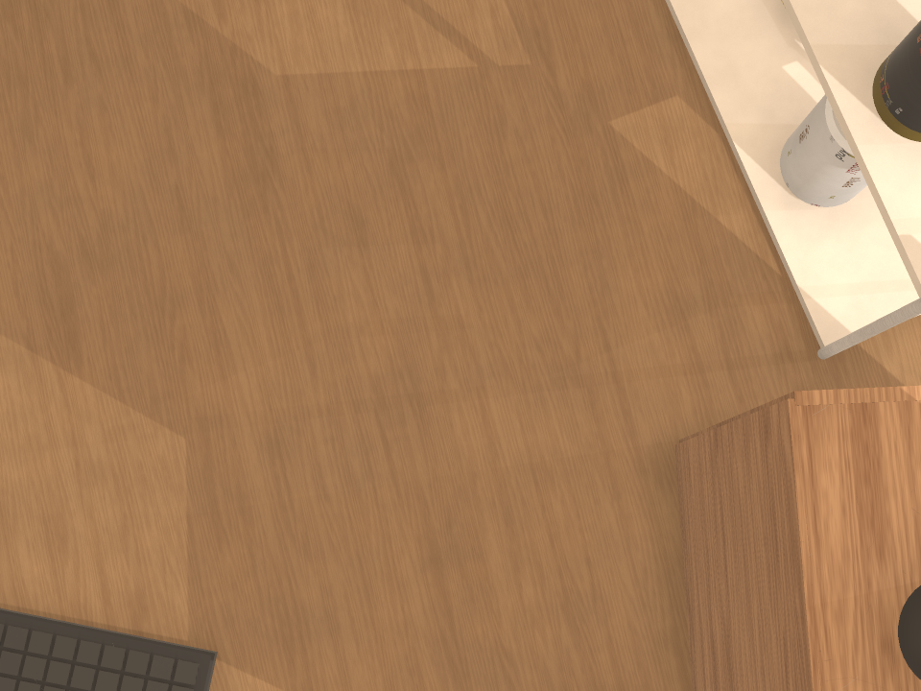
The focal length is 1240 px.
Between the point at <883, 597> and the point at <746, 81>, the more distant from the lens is the point at <746, 81>.
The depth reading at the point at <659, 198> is 40 in.
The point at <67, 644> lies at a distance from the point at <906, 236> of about 26 in.
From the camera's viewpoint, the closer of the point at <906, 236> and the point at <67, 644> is the point at <906, 236>.
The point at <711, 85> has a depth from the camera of 40 in.
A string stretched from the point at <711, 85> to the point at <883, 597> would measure 20 in.
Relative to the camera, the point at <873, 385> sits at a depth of 39 in.
